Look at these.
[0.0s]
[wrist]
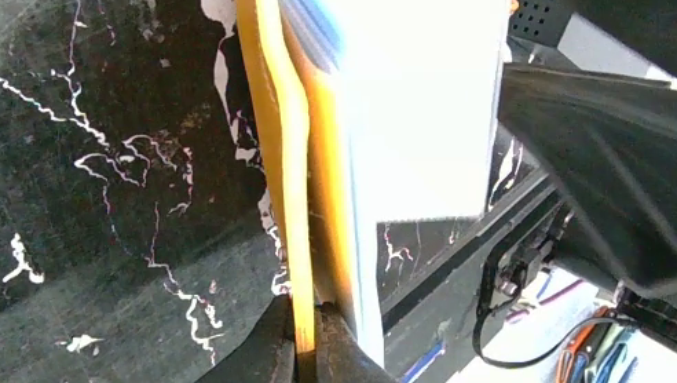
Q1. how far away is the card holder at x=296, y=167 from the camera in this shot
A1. The distance from the camera to the card holder at x=296, y=167 is 0.097 m.

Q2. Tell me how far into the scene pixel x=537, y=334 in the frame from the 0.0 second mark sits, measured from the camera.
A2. Pixel x=537, y=334 in the frame from the 0.0 second mark appears at a camera distance of 0.587 m.

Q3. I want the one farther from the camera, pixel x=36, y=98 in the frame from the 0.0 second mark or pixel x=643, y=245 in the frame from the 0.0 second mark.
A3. As for pixel x=36, y=98 in the frame from the 0.0 second mark and pixel x=643, y=245 in the frame from the 0.0 second mark, the farther away is pixel x=643, y=245 in the frame from the 0.0 second mark.

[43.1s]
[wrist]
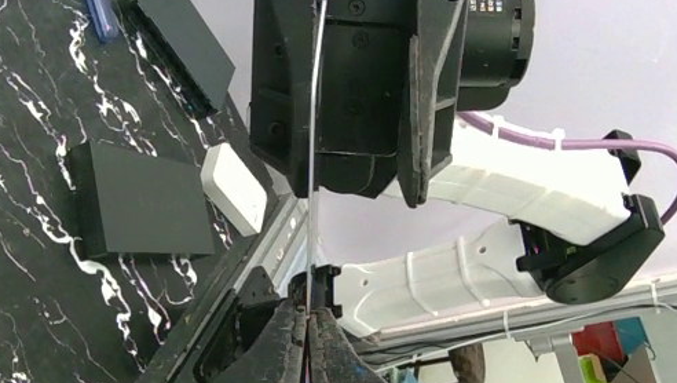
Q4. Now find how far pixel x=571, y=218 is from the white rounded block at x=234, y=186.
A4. The actual distance between the white rounded block at x=234, y=186 and pixel x=571, y=218 is close to 0.412 m.

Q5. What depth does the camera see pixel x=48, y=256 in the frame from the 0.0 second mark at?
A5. The z-distance from the camera to pixel x=48, y=256 in the frame from the 0.0 second mark is 0.142 m.

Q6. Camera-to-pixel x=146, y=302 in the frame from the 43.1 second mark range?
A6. From where the picture was taken, pixel x=146, y=302 in the frame from the 43.1 second mark is about 0.551 m away.

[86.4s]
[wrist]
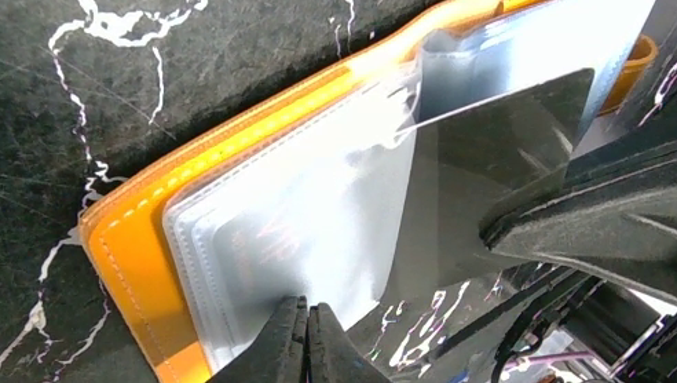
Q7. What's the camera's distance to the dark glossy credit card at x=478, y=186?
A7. From where the picture was taken, the dark glossy credit card at x=478, y=186 is about 0.154 m away.

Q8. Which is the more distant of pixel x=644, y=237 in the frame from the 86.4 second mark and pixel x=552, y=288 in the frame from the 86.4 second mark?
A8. Comparing how far pixel x=644, y=237 in the frame from the 86.4 second mark and pixel x=552, y=288 in the frame from the 86.4 second mark are from the camera, the farther is pixel x=552, y=288 in the frame from the 86.4 second mark.

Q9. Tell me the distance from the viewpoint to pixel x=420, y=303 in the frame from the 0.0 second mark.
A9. The distance between the lens and pixel x=420, y=303 in the frame from the 0.0 second mark is 0.341 m.

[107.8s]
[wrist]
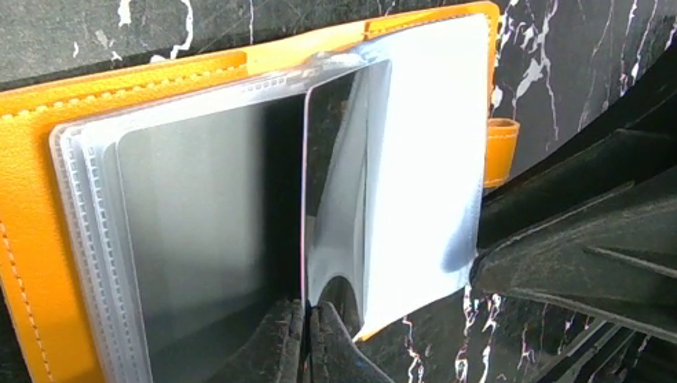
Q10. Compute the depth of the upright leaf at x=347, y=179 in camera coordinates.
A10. The upright leaf at x=347, y=179 lies at roughly 0.163 m from the camera.

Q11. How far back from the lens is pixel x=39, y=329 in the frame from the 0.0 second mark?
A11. As far as I can tell, pixel x=39, y=329 in the frame from the 0.0 second mark is 0.148 m from the camera.

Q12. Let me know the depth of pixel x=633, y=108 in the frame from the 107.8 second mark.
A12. Measured from the camera, pixel x=633, y=108 in the frame from the 107.8 second mark is 0.205 m away.

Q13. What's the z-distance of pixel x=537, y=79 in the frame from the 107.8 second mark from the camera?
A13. Relative to the camera, pixel x=537, y=79 in the frame from the 107.8 second mark sits at a depth of 0.241 m.

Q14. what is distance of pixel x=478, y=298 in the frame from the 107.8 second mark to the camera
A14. Pixel x=478, y=298 in the frame from the 107.8 second mark has a depth from the camera of 0.264 m.

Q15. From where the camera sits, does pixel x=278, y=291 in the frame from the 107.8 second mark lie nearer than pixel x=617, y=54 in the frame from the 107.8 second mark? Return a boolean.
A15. True

